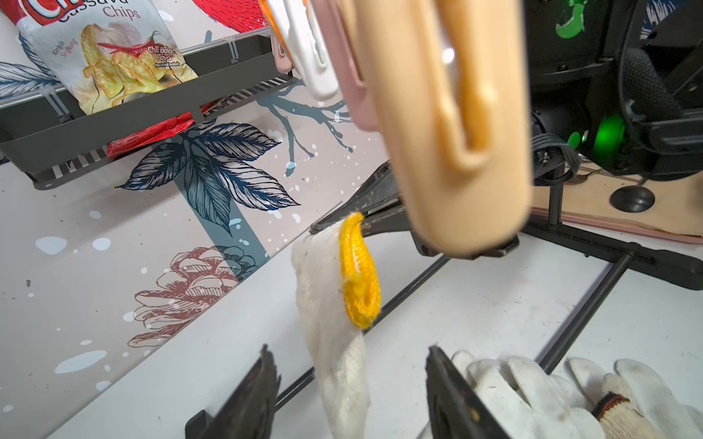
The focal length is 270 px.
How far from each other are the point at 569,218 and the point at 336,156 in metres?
0.56

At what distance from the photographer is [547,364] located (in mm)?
301

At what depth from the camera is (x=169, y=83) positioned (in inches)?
15.36

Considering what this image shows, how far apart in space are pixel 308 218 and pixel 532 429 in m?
0.61

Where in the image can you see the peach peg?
[457, 116]

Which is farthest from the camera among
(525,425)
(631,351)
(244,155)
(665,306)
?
(244,155)

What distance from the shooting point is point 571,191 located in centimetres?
51.7

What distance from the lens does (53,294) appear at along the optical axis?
17.81 inches

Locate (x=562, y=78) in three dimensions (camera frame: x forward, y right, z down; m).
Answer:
(0.166, 0.130, -0.082)

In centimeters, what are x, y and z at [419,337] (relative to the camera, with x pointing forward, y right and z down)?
(38.7, 9.5, 15.3)

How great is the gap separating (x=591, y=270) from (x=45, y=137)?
0.70 meters

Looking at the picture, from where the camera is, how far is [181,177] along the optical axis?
1.798 ft

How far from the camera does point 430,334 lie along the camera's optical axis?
0.39 m

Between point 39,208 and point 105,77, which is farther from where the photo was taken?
point 39,208

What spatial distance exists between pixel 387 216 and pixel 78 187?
569 millimetres

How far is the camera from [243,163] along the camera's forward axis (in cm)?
62.8

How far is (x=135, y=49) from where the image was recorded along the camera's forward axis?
0.35 m

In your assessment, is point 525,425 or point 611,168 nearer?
point 611,168
